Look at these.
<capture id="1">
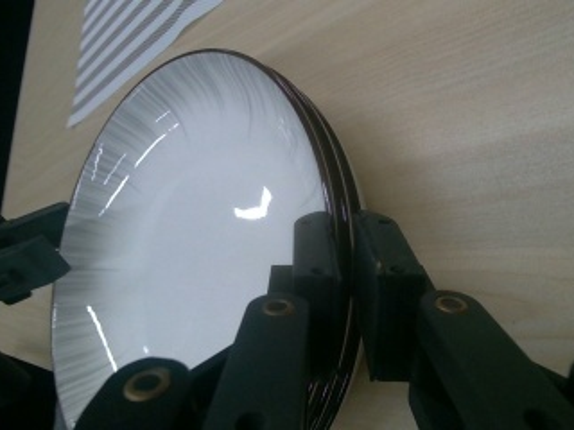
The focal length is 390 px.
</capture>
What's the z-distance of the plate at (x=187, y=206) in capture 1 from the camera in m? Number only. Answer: 0.213
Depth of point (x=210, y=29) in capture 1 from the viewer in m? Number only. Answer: 0.258
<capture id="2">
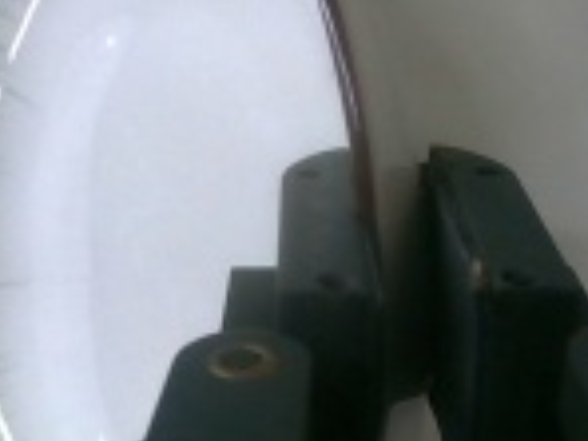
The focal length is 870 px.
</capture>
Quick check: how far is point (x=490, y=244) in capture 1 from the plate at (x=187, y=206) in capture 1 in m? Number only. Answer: 0.151
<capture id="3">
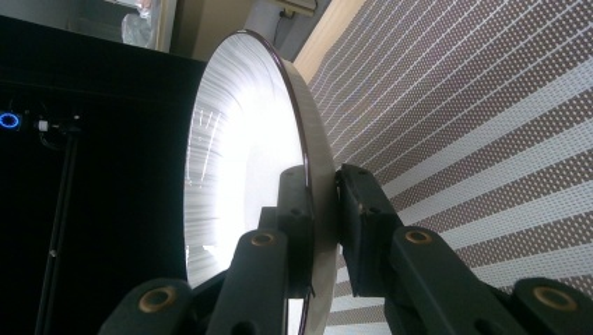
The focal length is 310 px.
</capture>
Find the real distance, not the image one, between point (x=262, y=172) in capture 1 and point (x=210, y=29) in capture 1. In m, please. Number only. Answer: 0.132
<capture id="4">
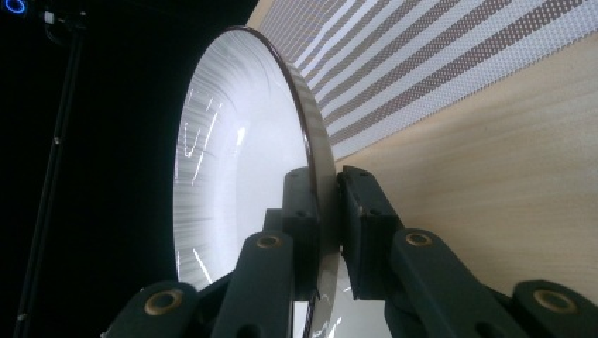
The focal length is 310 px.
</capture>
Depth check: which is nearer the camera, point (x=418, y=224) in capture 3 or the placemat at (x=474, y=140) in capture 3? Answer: placemat at (x=474, y=140) in capture 3
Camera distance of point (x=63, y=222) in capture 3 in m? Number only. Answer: 1.129
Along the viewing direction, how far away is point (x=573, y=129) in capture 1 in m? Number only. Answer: 0.110
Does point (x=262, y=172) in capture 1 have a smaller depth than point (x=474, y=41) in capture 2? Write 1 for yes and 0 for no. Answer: 0
